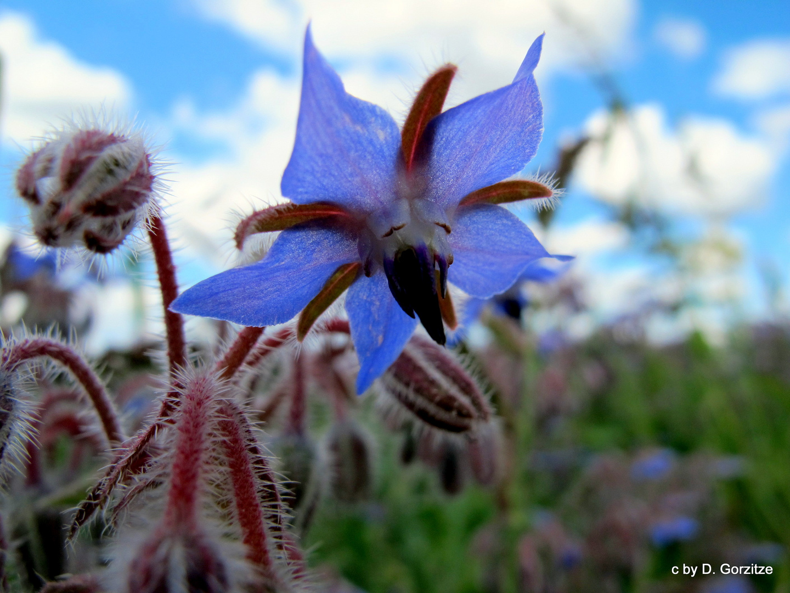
Input: Determine the physical width of the blue borage flower at <389, 213>. Answer in a sentence.
Output: I'd say 2.7 cm.
